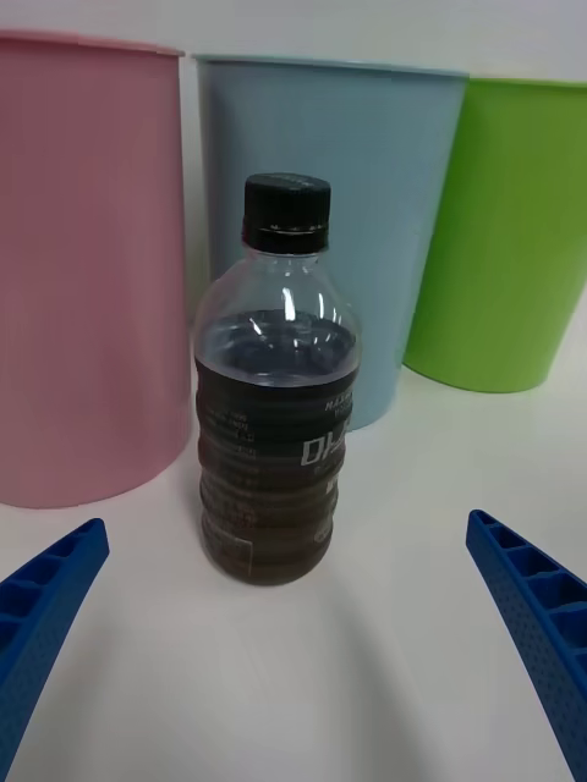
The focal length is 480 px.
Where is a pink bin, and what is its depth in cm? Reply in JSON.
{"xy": [94, 364], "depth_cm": 23.7}
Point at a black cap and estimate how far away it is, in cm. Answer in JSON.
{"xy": [274, 213], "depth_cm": 15.6}
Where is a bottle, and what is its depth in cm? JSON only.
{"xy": [275, 359], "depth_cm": 17.1}
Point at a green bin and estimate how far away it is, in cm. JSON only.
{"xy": [508, 253], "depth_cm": 34.4}
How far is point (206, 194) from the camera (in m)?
0.30
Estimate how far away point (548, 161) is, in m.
0.31
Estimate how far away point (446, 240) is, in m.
0.36
